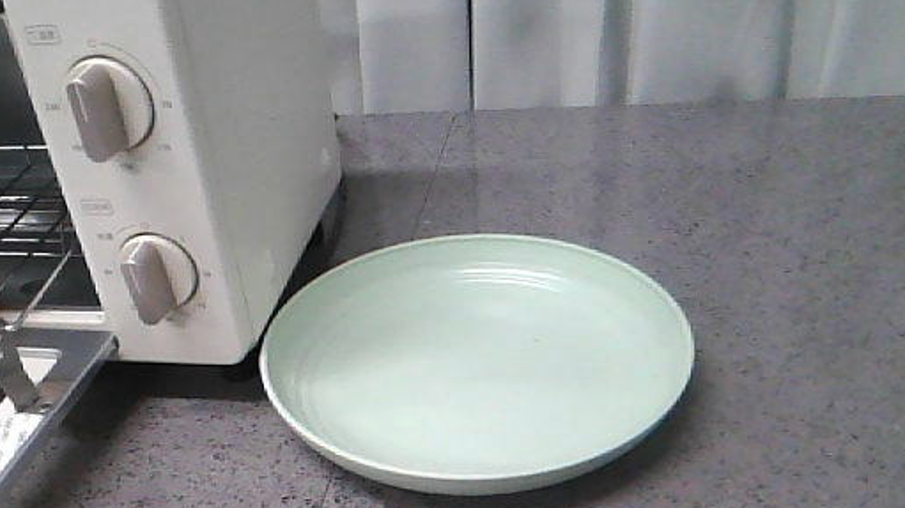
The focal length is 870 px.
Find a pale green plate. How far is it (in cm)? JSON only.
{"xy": [464, 363], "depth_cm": 42.6}
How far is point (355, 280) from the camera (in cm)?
46.6
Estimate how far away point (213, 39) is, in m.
0.352
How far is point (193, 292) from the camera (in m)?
0.384
